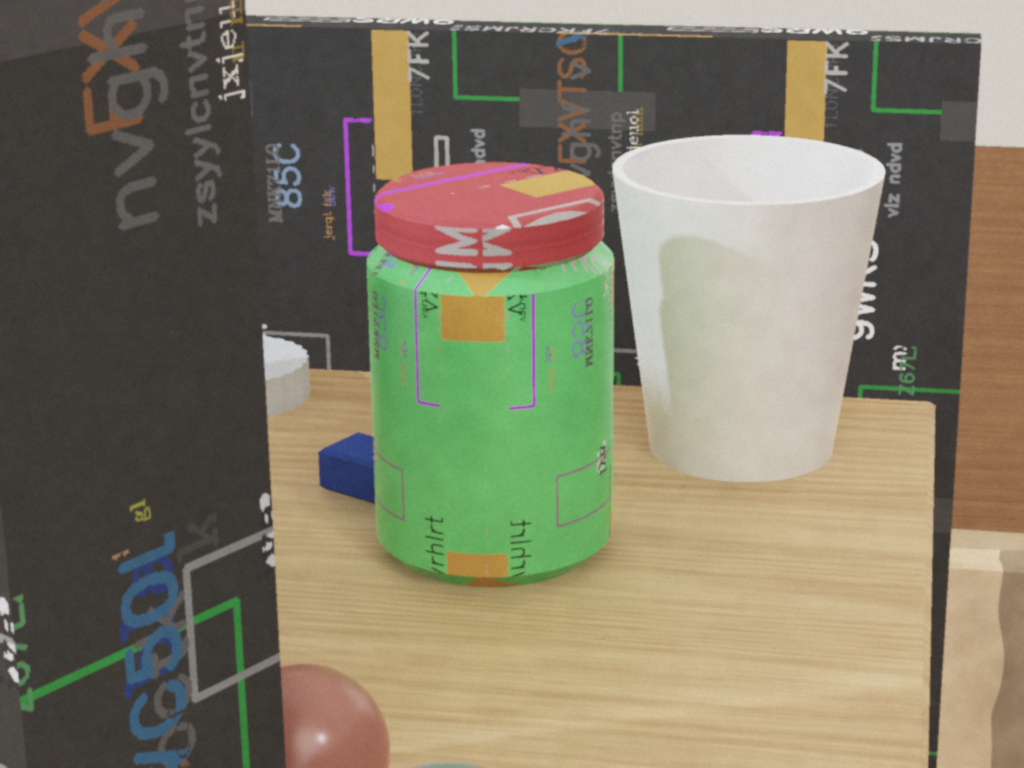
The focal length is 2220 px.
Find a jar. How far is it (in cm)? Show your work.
Location: (491, 372)
Opposite edges: (490, 163), (490, 586)
Size in pixels = 586 - 163 = 423 px
True size ≈ 12.2 cm
Distance from the camera = focal length × true size / size in pixels = 2220 × 12.2 / 423 = 64.0 cm
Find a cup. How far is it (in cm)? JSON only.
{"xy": [745, 296], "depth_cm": 67.4}
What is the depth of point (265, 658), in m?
0.467
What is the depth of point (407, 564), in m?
0.640
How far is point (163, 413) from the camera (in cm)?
42.9
